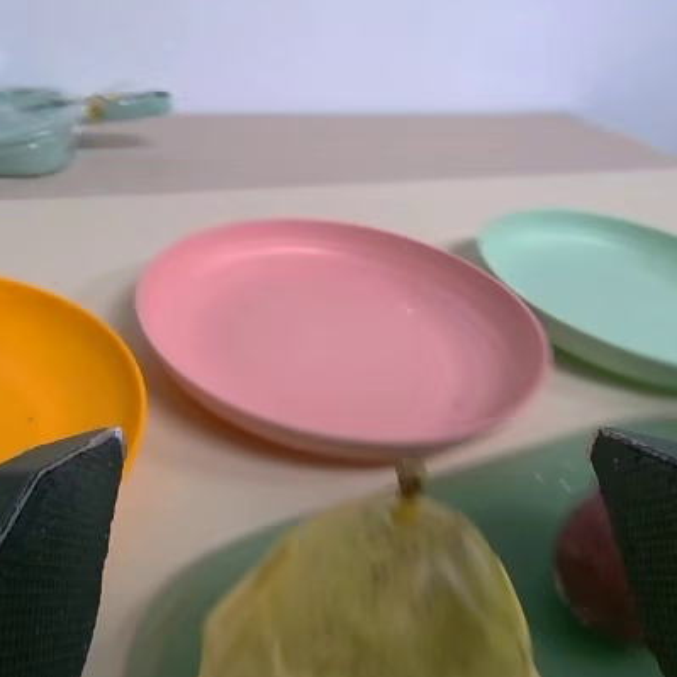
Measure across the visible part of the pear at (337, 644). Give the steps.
True span ≈ 6.5 cm
Opposite edges: (202, 644), (531, 644)
Span in pixels = 531 − 202 = 329 px
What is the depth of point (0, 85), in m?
0.54
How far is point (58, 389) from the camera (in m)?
0.26
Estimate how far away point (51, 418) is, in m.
0.25
